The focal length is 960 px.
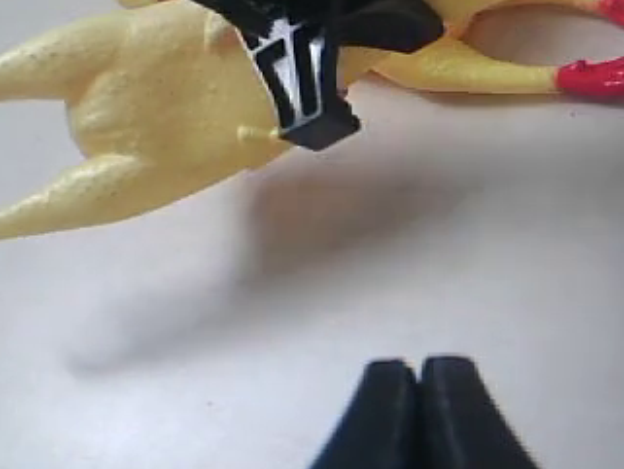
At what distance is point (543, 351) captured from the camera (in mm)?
380

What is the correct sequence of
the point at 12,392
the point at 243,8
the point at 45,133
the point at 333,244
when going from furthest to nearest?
the point at 45,133 > the point at 12,392 > the point at 333,244 > the point at 243,8

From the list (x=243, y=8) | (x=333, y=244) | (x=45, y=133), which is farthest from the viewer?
(x=45, y=133)

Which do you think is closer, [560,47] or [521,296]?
[521,296]

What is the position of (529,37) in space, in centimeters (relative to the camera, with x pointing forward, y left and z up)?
(47.6, -11.1, 10.0)

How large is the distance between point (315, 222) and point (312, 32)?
5.94 inches

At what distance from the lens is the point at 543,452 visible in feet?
1.177

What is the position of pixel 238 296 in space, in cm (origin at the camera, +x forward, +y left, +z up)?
(46.8, 3.5, -2.9)

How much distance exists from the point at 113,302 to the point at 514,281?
0.690 feet

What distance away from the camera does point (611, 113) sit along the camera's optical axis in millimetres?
428

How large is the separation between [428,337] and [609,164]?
0.111 metres

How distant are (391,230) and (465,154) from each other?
51 millimetres

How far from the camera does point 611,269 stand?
385mm

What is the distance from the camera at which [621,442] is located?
0.347 metres

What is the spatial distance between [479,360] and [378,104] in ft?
0.539

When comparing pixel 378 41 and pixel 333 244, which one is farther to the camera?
pixel 333 244

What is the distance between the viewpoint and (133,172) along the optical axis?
0.428 metres

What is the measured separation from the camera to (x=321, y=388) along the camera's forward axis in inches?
16.47

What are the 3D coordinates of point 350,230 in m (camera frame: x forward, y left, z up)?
(0.459, -0.019, 0.002)

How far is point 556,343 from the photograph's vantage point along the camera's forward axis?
380 mm

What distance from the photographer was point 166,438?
1.448 feet

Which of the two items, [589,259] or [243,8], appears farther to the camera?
[589,259]

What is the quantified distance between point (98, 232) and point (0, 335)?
0.232 feet
